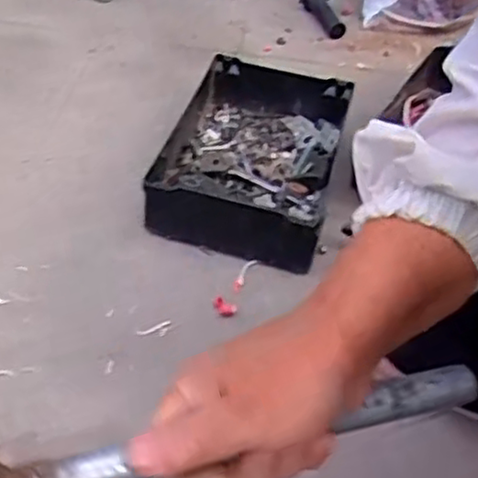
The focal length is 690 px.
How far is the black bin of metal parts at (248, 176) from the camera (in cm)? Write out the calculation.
Opposite edges: (264, 65), (220, 252)
True size ≈ 25.5 cm
Apparent size = √((264 − 220)² + (252 − 65)²) = 192 px
Distance from the camera = focal length × true size ÷ apparent size = 690 × 25.5 ÷ 192 = 91.6 cm
